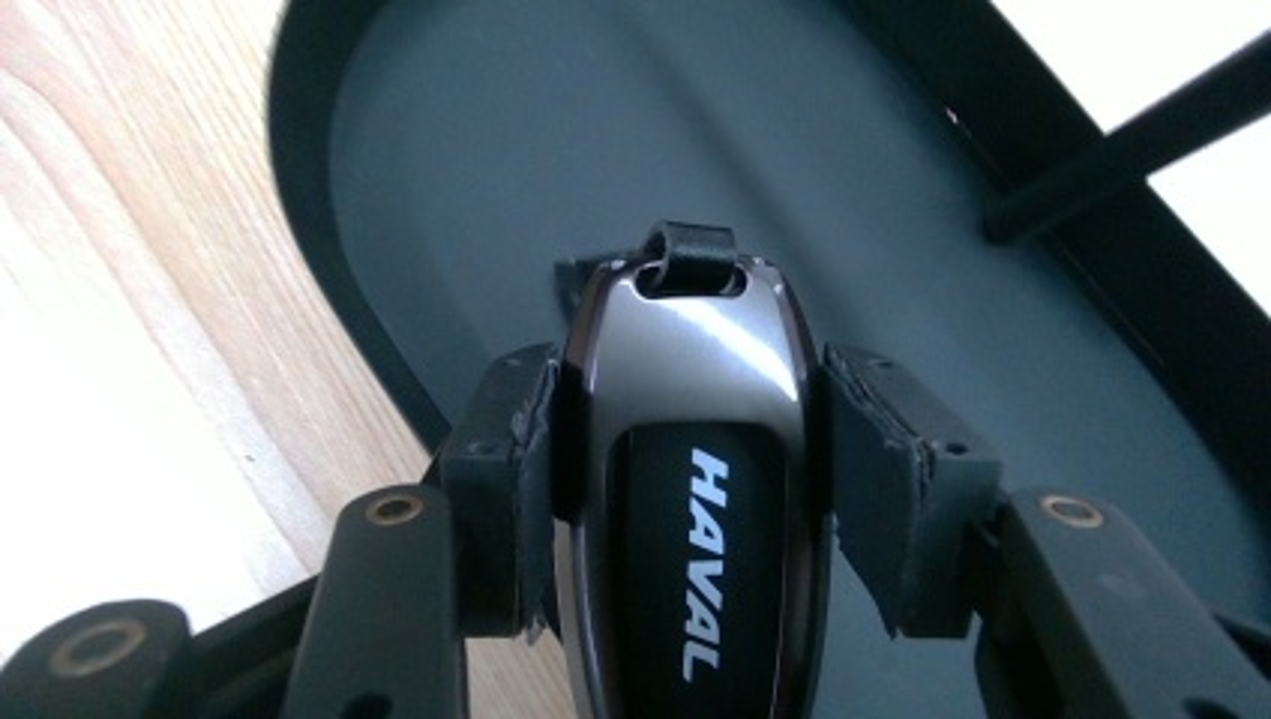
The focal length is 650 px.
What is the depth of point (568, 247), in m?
0.163
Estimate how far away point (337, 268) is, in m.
0.160
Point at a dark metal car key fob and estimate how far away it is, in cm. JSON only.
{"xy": [690, 486], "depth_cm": 8.7}
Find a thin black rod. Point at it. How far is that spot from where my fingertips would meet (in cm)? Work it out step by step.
Where the fingertips would meet: pixel (686, 397), depth ≈ 11.2 cm
Thin black rod: pixel (1221, 100), depth ≈ 10.4 cm
Ahead = object depth − fingertip depth = 10.4 − 11.2 = -0.8 cm
Right of the fingertips ≈ 8.6 cm
Down from the fingertips ≈ -4.8 cm
Distance = √(ahead² + right² + down²) = √((-0.8)² + 8.6² + (-4.8)²) = 9.9 cm
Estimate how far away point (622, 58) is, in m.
0.171
